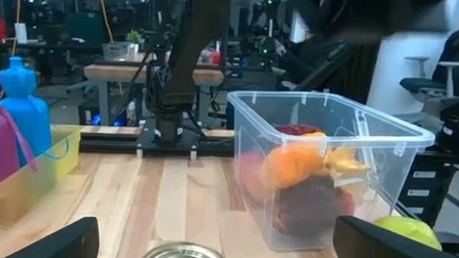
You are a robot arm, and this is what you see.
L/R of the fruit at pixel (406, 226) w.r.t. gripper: right
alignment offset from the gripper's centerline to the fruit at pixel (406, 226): 0.207 m to the right, then 0.120 m down
